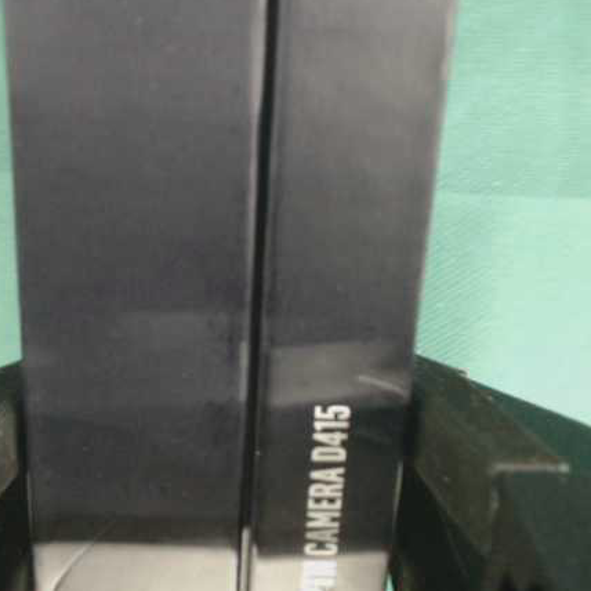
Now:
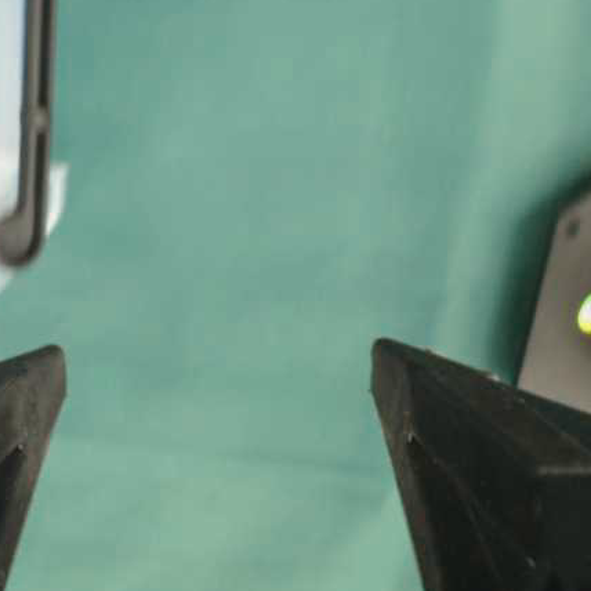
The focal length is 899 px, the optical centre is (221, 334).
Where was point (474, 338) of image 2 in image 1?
out of view
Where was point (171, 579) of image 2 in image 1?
out of view
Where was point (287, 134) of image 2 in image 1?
out of view
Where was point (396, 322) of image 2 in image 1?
out of view
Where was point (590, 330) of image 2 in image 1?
out of view
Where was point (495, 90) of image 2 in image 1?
out of view
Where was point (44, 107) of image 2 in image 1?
out of view
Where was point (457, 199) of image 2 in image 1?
out of view
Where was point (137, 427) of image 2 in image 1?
out of view
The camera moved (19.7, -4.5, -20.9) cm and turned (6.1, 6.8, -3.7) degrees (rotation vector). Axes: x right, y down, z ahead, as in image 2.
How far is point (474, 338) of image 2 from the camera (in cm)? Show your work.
Same point in image 1: out of view, so can't triangulate
Depth by eye ≈ 39.4 cm
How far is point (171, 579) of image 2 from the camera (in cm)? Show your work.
Same point in image 1: out of view, so can't triangulate
Depth by eye ≈ 43.8 cm
